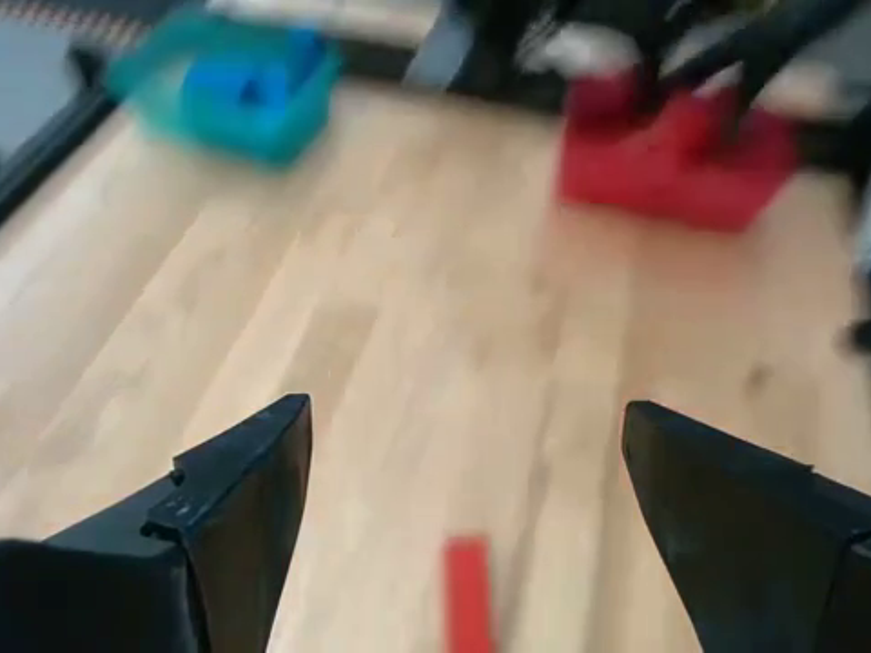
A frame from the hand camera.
Image vertical correction to aim the jaws at the red block at x=467, y=594	Down
the red block at x=467, y=594 axial distance ahead of gripper	181 mm
